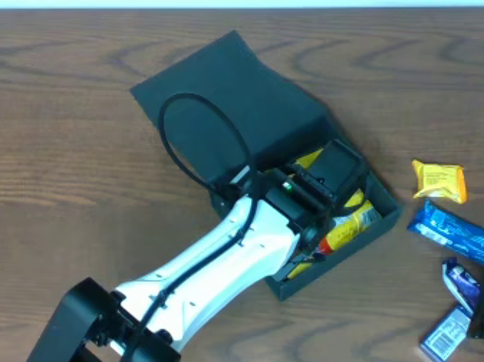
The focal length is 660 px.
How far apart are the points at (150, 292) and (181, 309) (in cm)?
2.7
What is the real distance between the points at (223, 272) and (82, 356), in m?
0.125
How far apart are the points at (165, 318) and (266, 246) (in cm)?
12.1
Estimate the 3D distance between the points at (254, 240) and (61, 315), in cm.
17.2
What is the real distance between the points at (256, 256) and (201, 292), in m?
0.066
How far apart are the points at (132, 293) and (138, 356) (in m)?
0.054
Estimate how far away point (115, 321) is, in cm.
47.6
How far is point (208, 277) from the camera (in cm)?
51.3
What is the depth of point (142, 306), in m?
0.475
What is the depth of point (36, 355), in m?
0.474
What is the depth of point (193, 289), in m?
0.500
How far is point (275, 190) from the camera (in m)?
0.604
